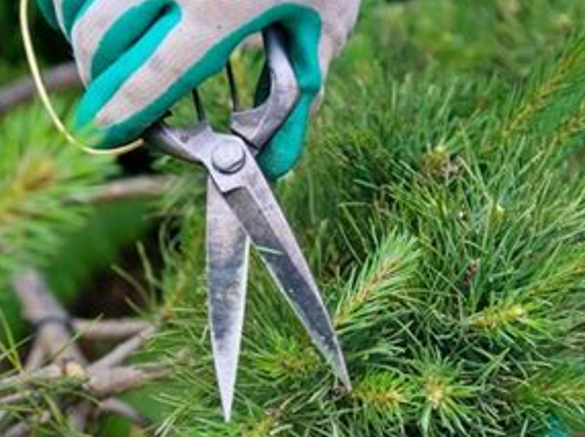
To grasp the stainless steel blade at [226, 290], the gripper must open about 1.6 cm.
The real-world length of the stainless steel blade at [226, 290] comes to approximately 9.9 cm.
